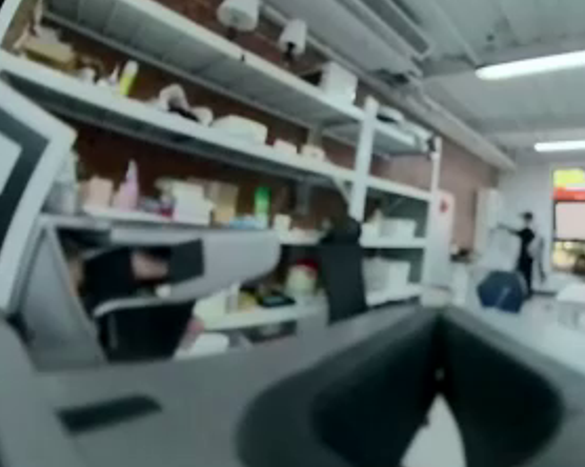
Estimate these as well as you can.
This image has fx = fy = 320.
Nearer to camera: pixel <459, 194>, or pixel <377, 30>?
Pixel <377, 30>.

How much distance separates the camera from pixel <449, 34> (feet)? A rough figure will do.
About 7 ft.

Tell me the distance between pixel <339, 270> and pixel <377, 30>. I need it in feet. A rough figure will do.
About 6 ft.

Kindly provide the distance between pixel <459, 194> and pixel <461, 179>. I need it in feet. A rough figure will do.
About 1 ft.

